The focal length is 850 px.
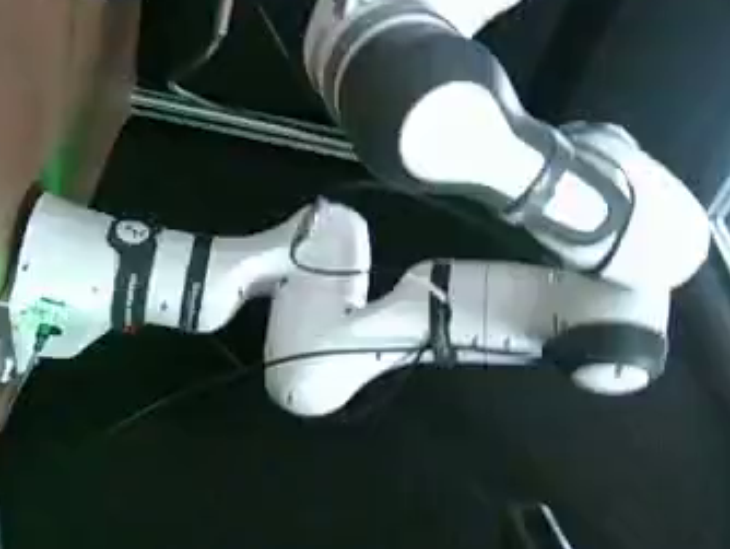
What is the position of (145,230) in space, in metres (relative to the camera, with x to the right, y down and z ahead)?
(-0.245, -0.049, 0.930)

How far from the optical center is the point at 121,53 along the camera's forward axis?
1.31 m

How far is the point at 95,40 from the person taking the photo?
1.09m

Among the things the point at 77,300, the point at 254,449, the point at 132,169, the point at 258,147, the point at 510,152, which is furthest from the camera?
the point at 258,147

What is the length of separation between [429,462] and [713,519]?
0.36 m

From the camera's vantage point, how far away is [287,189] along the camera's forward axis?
58.30 inches

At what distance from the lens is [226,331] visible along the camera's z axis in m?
1.06

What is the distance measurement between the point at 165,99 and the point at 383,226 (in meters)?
0.48

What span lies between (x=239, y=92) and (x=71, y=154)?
50.8 cm

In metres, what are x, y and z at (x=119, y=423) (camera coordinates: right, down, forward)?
(-0.286, 0.172, 0.972)

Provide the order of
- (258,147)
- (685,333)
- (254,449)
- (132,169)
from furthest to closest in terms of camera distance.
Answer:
(258,147)
(132,169)
(685,333)
(254,449)

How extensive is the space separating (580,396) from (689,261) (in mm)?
451

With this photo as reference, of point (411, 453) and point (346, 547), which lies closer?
point (346, 547)

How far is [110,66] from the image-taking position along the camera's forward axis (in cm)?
124.4

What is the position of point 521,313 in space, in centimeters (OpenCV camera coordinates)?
(16.1, 4.0, 90.0)

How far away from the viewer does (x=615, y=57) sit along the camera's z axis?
1.49 m

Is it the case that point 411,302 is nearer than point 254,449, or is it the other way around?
point 411,302

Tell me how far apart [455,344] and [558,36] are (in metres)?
0.76

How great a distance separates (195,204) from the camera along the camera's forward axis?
54.62 inches

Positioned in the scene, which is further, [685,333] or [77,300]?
[685,333]

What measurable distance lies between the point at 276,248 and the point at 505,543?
83.0 cm

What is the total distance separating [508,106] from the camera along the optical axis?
1.861 feet

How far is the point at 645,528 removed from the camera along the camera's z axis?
104.3cm
